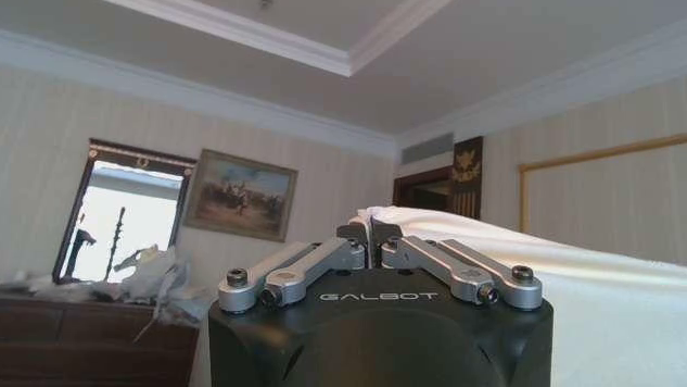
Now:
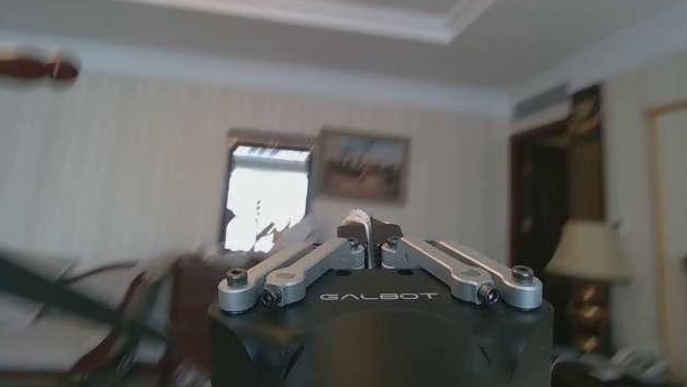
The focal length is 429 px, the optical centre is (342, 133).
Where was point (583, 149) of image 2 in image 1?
[462, 196]
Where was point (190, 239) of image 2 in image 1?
[16, 266]
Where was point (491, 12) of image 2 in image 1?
[392, 52]
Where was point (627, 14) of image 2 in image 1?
[510, 75]
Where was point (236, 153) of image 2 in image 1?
[94, 168]
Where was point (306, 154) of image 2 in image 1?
[180, 178]
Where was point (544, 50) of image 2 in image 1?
[435, 98]
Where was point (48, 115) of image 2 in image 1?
out of view
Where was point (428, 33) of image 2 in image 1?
[328, 64]
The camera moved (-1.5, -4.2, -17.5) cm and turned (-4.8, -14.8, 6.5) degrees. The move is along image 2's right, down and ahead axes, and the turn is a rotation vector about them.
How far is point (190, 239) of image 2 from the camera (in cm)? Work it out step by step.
In image 1: (16, 266)
Lens distortion: small
With the camera's turn undone = (16, 266) rotated by (4.8, 14.8, -6.5) degrees = (182, 237)
Shift in x = 182 - 190 = -8 px, too small to triangulate
Depth by eye ≈ 335.7 cm
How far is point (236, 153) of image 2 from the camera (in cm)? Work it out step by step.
In image 1: (94, 168)
Lens distortion: small
With the camera's turn undone = (94, 168) rotated by (4.8, 14.8, -6.5) degrees = (229, 149)
Shift in x = 229 - 236 = -7 px, too small to triangulate
Depth by eye ≈ 350.6 cm
